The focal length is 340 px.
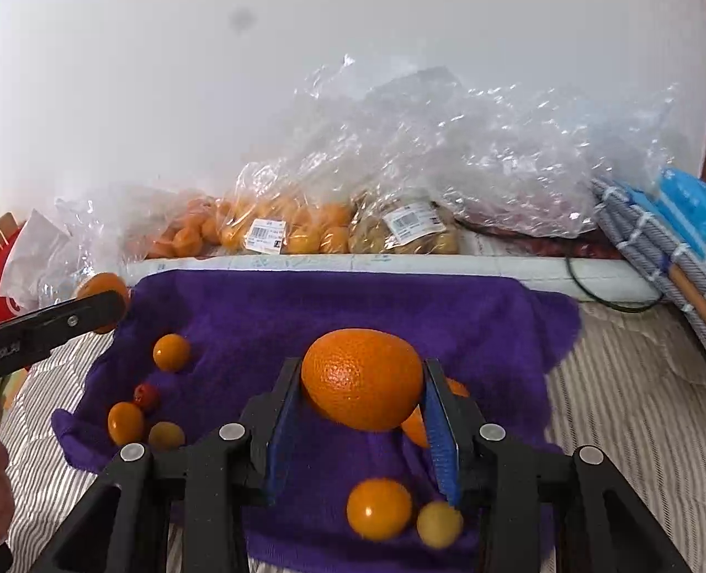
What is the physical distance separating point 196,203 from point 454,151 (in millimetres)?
333

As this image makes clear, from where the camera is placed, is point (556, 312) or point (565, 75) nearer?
point (556, 312)

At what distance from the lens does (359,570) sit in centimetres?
11.3

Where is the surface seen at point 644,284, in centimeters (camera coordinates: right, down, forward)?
(25.4, 0.0, 21.6)

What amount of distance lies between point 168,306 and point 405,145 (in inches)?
11.52

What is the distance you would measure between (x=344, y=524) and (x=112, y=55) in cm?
61.0

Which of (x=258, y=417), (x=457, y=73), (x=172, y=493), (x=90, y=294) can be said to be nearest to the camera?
(x=172, y=493)

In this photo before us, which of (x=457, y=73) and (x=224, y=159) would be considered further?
(x=224, y=159)

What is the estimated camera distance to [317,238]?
0.337m

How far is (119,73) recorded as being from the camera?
338 millimetres

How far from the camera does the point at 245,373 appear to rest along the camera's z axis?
9.85 inches

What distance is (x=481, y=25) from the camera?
271mm

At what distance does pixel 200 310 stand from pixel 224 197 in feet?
0.616

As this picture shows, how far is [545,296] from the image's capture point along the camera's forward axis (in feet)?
0.740

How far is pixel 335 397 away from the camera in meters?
0.101

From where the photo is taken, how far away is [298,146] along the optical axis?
0.377m

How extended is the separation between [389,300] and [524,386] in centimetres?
12.4

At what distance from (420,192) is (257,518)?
304mm

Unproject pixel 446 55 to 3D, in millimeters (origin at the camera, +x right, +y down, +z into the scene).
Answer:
(102, -255, 302)

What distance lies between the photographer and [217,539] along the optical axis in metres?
0.045

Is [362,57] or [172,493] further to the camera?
[362,57]

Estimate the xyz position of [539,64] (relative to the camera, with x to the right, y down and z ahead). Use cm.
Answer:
(21.1, -25.2, 28.2)

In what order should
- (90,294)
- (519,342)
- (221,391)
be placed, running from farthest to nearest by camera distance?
(221,391)
(519,342)
(90,294)
